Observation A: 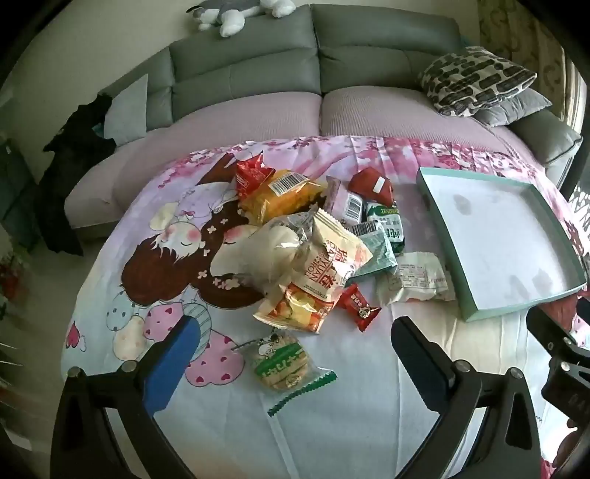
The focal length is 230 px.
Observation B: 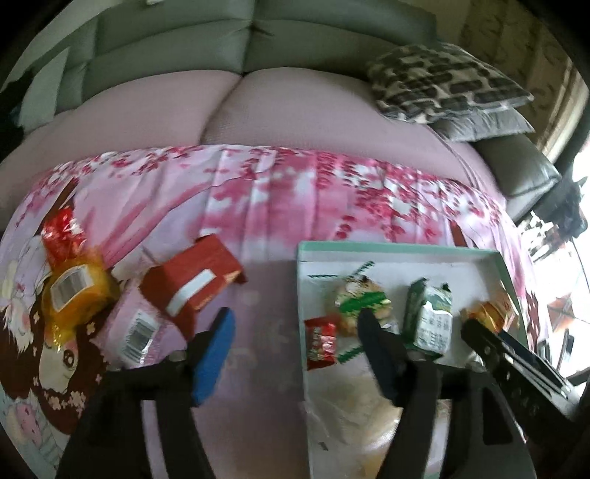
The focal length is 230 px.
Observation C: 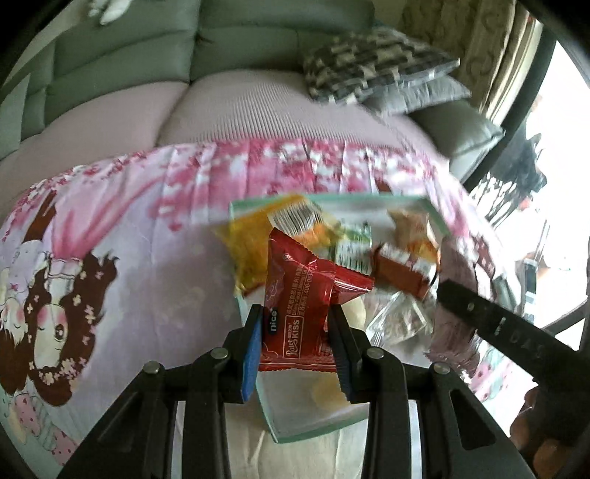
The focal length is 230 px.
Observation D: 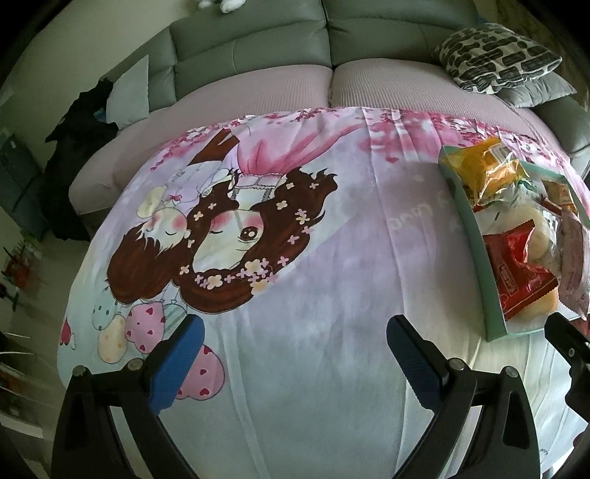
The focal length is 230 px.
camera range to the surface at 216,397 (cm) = 15
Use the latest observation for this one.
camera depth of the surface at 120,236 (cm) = 27
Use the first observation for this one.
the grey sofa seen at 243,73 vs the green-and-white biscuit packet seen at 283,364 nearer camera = green-and-white biscuit packet
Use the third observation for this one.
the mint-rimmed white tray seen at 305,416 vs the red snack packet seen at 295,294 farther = mint-rimmed white tray
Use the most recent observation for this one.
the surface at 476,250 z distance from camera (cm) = 15
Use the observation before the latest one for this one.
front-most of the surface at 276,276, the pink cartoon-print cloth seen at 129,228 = surface at 276,276
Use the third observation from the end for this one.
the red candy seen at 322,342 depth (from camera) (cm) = 15
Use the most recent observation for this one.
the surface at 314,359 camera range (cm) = 16
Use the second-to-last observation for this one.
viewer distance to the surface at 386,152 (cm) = 40
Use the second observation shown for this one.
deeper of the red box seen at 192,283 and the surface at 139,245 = surface at 139,245
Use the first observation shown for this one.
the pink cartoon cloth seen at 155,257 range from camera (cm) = 28
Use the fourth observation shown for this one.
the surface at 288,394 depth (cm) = 14
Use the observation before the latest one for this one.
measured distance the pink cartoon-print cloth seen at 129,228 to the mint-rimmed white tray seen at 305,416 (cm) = 27
